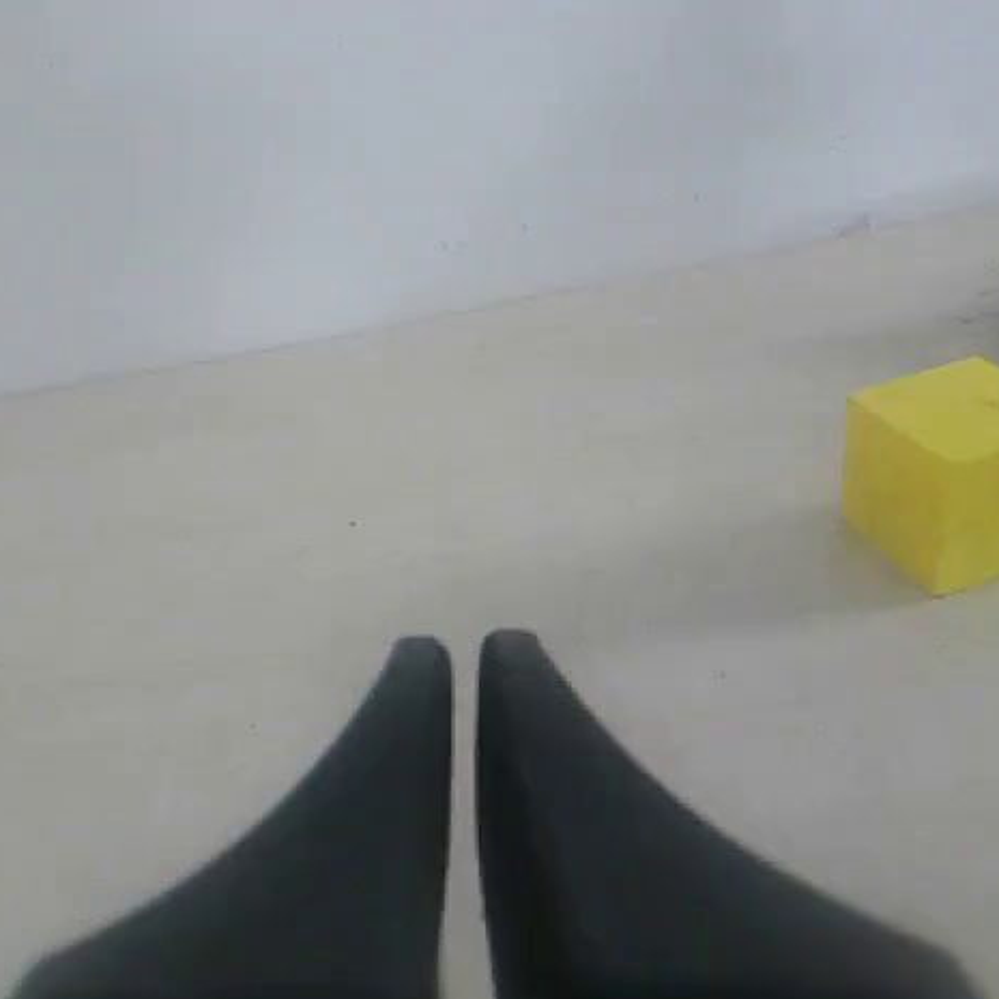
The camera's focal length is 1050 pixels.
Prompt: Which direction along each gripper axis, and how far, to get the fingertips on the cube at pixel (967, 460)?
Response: Right: 17 cm, then down: 6 cm, then forward: 25 cm.

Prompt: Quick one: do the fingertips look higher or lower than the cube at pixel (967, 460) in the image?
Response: Lower.

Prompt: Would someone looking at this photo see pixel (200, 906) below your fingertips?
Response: Yes.

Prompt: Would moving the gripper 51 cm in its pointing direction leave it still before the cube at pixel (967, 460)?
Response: No.

